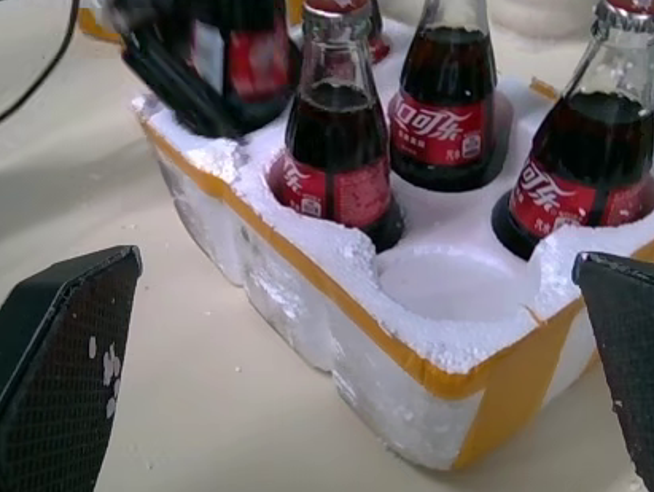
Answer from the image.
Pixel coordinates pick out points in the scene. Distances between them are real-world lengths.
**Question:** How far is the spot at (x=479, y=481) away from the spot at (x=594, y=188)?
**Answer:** 14.5 cm

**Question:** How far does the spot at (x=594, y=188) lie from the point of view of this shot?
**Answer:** 26.6 cm

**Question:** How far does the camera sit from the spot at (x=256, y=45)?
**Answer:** 32.1 cm

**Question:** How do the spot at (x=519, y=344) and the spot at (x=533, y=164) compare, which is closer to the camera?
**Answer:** the spot at (x=519, y=344)

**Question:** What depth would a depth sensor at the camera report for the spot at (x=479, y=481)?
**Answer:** 30.4 cm

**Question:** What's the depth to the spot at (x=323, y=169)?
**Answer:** 28.1 cm

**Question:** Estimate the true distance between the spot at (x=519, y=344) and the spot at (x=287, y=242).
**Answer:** 10.2 cm

